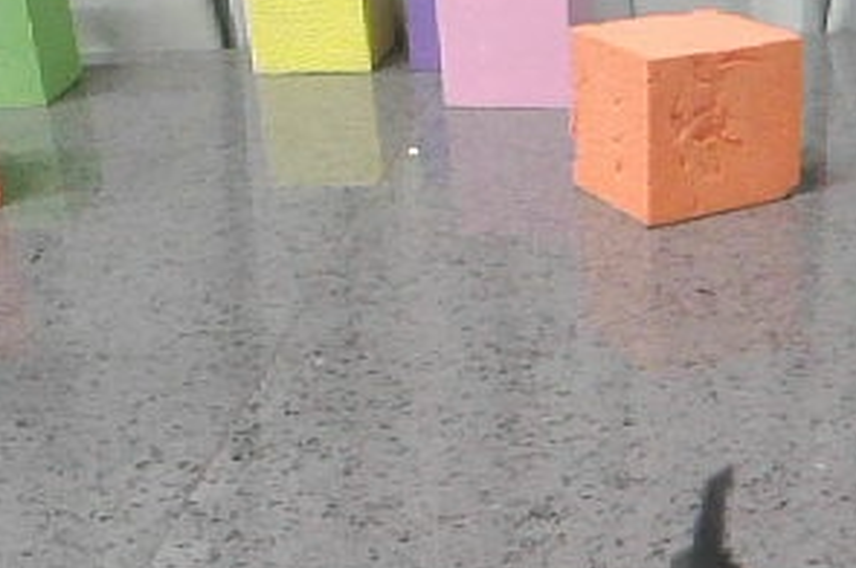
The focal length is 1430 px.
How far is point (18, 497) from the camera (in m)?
0.341
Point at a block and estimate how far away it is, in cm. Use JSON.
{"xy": [689, 99], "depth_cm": 48.3}
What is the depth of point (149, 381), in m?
0.396
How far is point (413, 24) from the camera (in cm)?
70.7
